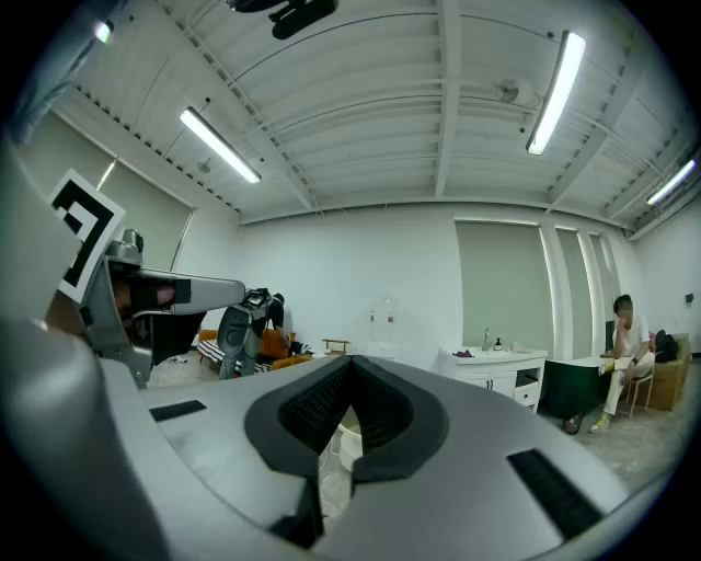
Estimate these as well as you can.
Input: depth check: point (x=301, y=182) vs point (x=217, y=270), which is farther
Output: Point (x=217, y=270)
Input: So how far away from us is point (x=491, y=351) in this picture?
Output: 1.42 m
Input: Which sits closer to the camera, point (x=265, y=182) or point (x=253, y=182), in this frame?
Output: Point (x=253, y=182)
